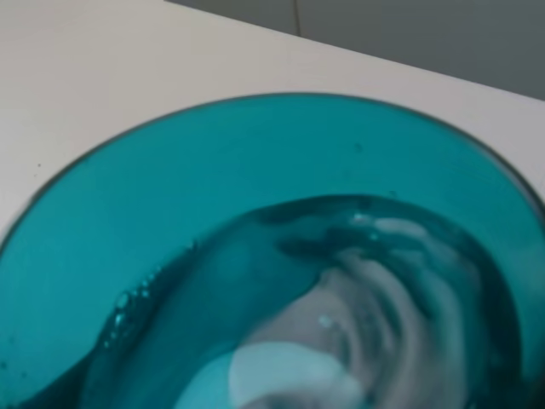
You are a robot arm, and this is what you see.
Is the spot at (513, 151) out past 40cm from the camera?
no
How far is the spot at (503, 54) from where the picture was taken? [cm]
Somewhere near 34.9cm.
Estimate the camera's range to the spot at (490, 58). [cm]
Depth: 35.8cm.
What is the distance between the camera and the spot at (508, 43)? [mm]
Somewhere near 343mm.
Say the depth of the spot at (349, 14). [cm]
It's 41.6cm away.
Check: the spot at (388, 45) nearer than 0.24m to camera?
no
